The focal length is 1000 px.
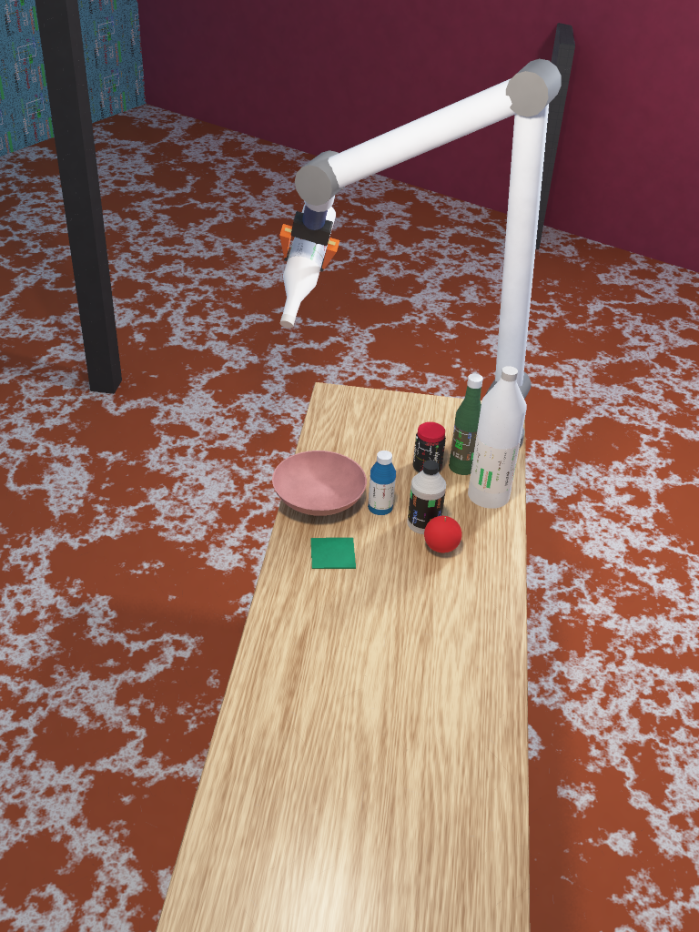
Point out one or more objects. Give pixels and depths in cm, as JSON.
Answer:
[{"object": "jar", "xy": [429, 445], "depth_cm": 208.3}]

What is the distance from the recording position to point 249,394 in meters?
3.406

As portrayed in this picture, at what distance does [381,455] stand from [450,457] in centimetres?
24.3

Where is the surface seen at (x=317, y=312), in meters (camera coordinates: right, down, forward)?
(-0.125, -0.595, 3.863)

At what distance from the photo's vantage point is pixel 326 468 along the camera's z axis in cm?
211.1

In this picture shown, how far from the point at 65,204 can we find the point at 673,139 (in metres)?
2.490

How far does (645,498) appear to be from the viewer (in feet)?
10.050

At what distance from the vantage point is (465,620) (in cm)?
181.3

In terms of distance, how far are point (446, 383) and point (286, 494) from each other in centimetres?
158.1

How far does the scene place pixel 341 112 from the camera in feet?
16.069

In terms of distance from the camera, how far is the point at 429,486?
1924mm

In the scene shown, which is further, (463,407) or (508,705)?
(463,407)

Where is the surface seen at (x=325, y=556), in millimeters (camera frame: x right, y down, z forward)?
(-47, 175, 1923)

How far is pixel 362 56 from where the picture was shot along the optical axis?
15.344ft

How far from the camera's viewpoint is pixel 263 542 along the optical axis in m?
2.831

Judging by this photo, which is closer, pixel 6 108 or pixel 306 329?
pixel 306 329

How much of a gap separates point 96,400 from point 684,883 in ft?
7.457

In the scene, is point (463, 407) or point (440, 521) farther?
point (463, 407)
